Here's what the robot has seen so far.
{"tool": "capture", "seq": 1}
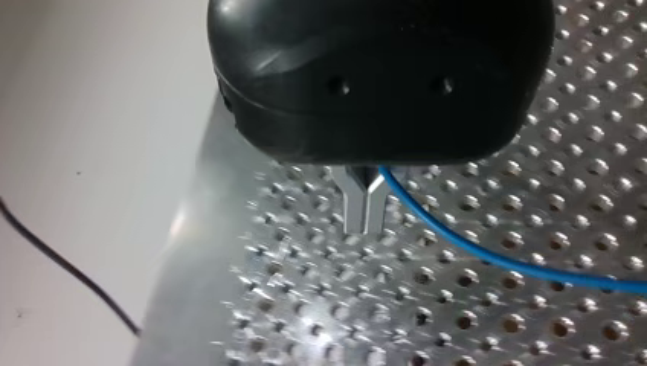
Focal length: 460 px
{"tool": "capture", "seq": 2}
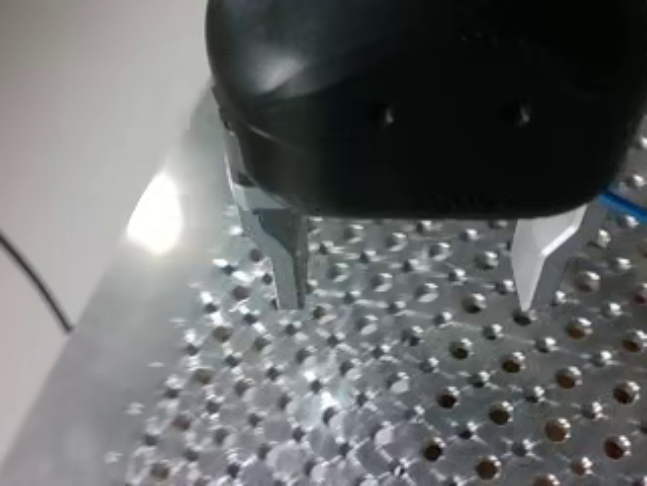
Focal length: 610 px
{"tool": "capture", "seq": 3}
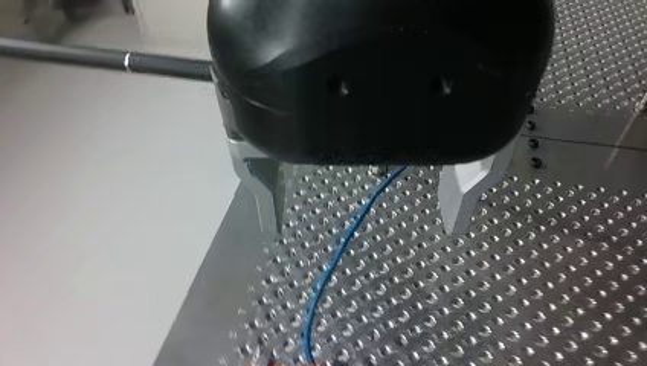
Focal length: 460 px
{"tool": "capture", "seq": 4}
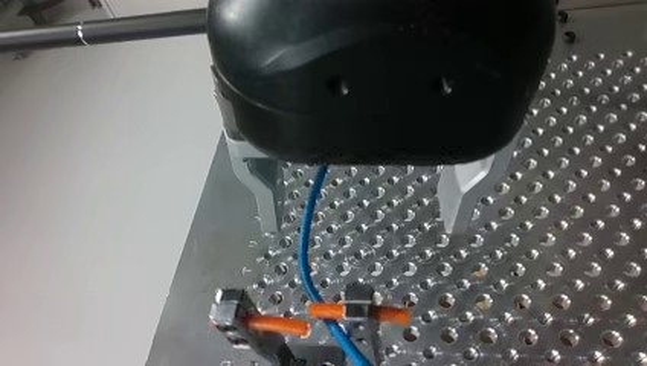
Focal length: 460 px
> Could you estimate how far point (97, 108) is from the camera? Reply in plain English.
Relative to the camera, point (97, 108) sits at a depth of 64.2 inches.
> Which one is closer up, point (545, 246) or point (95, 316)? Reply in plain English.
In the depth comparison of point (545, 246) and point (95, 316), the closer one is point (545, 246).
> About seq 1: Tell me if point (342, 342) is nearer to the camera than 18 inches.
Yes.
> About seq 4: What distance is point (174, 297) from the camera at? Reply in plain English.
The distance from the camera to point (174, 297) is 11.6 inches.
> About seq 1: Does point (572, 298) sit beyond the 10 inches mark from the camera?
No.
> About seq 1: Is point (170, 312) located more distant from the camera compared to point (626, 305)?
Yes.
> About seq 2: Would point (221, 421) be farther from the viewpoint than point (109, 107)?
No.
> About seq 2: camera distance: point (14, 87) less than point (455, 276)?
No.
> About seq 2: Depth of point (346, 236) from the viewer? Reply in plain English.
Point (346, 236) appears at a camera distance of 10.8 inches.
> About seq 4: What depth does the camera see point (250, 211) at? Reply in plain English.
The camera is separated from point (250, 211) by 12.9 inches.
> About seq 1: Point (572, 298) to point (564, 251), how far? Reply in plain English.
The distance separating point (572, 298) and point (564, 251) is roughly 0.8 inches.
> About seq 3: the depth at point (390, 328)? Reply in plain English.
Looking through the camera, point (390, 328) is about 13.8 inches away.
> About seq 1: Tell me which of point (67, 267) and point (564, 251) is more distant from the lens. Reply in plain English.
Looking at point (67, 267) and point (564, 251), the one further back is point (67, 267).
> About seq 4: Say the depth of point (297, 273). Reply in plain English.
From the lens, point (297, 273) is about 11.4 inches away.
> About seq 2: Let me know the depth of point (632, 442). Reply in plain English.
The depth at point (632, 442) is 8.1 inches.
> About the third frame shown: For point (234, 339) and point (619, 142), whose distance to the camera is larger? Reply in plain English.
Out of point (234, 339) and point (619, 142), the one further from the camera is point (619, 142).
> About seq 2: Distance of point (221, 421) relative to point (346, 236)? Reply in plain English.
A string stretched from point (346, 236) to point (221, 421) would measure 3.7 inches.
